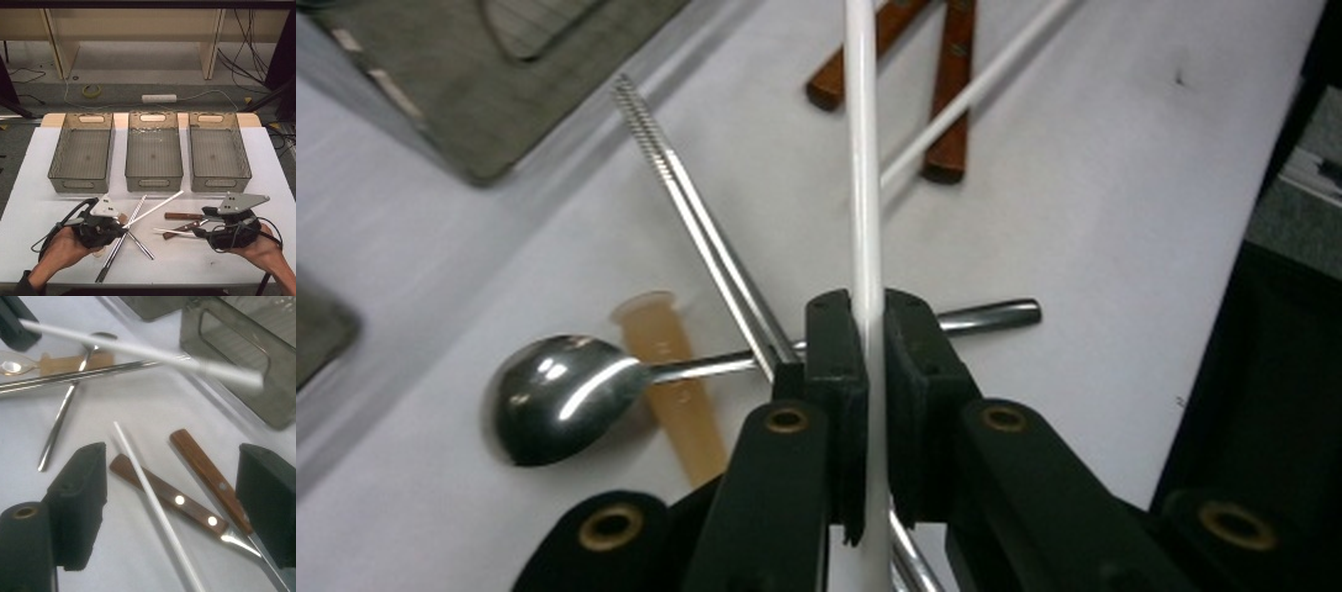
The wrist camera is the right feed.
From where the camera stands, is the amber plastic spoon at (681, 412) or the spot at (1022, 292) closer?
the amber plastic spoon at (681, 412)
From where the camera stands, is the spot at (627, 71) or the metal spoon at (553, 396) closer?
the metal spoon at (553, 396)
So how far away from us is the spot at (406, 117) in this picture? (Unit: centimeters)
15.9 centimeters
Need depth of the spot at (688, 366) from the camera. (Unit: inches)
6.2 inches
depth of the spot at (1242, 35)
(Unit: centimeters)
25.0 centimeters
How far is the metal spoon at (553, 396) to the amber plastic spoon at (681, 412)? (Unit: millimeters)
37 millimeters
